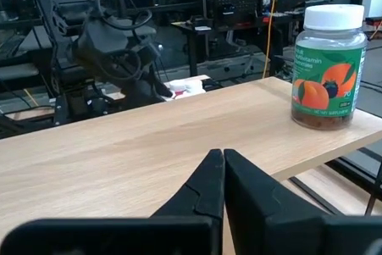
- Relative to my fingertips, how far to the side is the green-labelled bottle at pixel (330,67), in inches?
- 4.3 in to the right
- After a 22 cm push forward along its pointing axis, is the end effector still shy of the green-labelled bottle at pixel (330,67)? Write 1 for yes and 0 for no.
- 0
